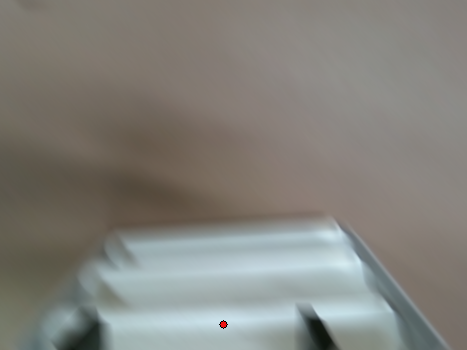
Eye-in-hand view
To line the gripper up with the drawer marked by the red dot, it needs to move nine millimetres to the right.
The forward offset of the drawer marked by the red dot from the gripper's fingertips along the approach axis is seventy-six millimetres.
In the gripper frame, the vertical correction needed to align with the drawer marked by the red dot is forty millimetres down.
